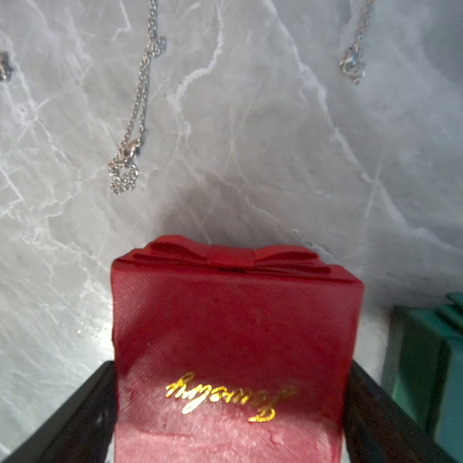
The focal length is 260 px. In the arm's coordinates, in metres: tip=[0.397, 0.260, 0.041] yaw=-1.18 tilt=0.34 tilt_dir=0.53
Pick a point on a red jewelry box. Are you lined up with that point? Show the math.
Red jewelry box: pixel (235, 325)
Spot straight below the gripper: (230, 373)
Error right in the picture ≈ 0.002 m
Error up in the picture ≈ 0.022 m
Picture right, in the arm's axes = (cos(yaw), sin(yaw)) = (cos(-1.18), sin(-1.18)) = (0.381, -0.925)
Picture up, in the arm's axes = (-sin(yaw), cos(yaw)) = (0.925, 0.381)
Move = error right × picture right + error up × picture up = 0.002 × (0.381, -0.925) + 0.022 × (0.925, 0.381) = (0.021, 0.007) m
New position = tip + move = (0.397, 0.260) + (0.021, 0.007) = (0.418, 0.267) m
Length of the move = √(0.021² + 0.007²) = 0.022 m
Lined up (within 0.02 m)? 0.022 ≥ 0.02, so no
